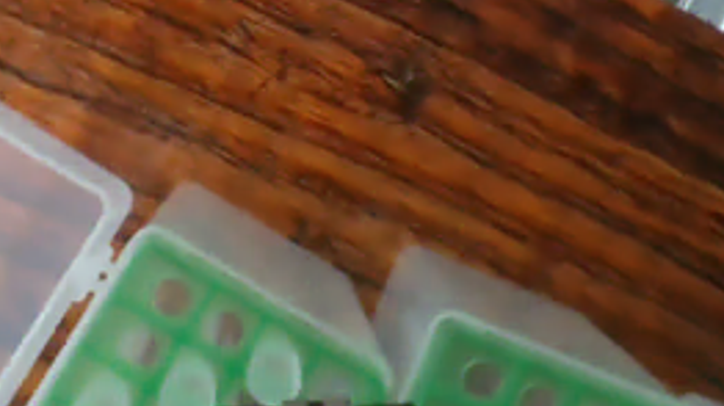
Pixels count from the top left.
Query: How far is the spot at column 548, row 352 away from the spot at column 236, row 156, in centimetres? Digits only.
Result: 16.6
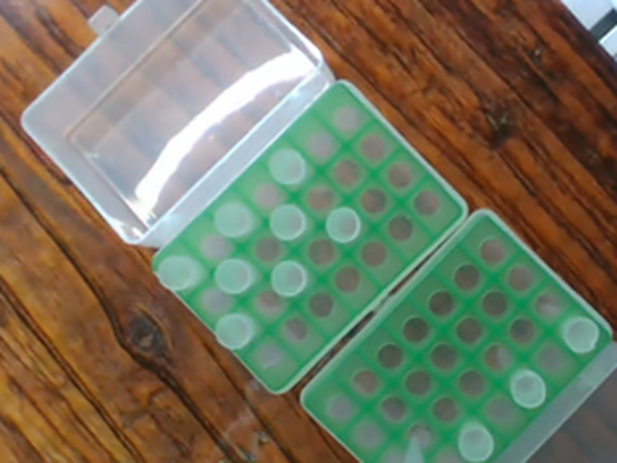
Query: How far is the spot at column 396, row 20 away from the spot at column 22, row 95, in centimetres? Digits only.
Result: 22.8
